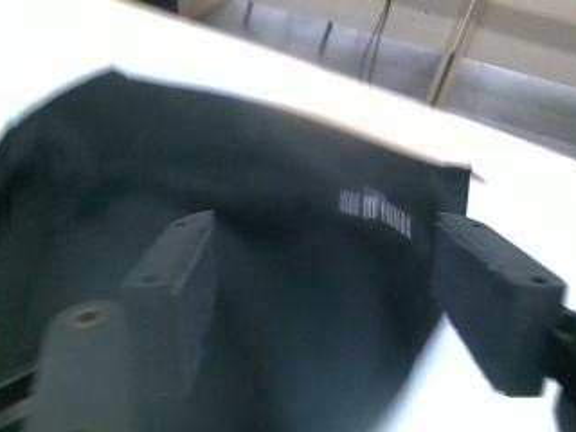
camera to pixel (x=35, y=135) distance pls
No need to be exact. Answer: Approximately 0.25 m
Now find how far pixel (x=35, y=135) is from pixel (x=184, y=231). No need to be exact. Answer: Approximately 0.21 m
Which of the two, pixel (x=348, y=189) or pixel (x=431, y=389), is further from the camera? Answer: Pixel (x=348, y=189)
How much depth separates pixel (x=261, y=396) from pixel (x=321, y=274)? No need to be exact. Answer: Approximately 0.04 m
